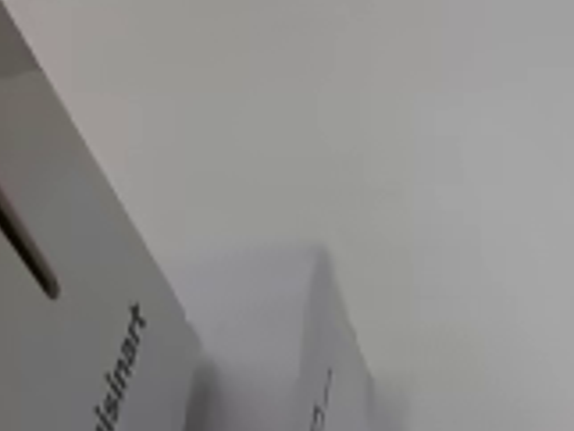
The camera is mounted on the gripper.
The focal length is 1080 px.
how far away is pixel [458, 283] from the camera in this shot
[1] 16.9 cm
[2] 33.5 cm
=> [2]
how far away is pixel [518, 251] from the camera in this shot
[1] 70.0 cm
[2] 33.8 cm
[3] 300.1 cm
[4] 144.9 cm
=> [2]
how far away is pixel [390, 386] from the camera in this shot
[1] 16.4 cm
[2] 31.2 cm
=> [2]
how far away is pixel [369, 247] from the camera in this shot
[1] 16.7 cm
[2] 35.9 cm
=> [2]
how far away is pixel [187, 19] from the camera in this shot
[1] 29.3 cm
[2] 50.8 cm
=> [2]
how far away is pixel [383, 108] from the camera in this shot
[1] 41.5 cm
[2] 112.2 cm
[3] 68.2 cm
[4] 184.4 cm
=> [1]
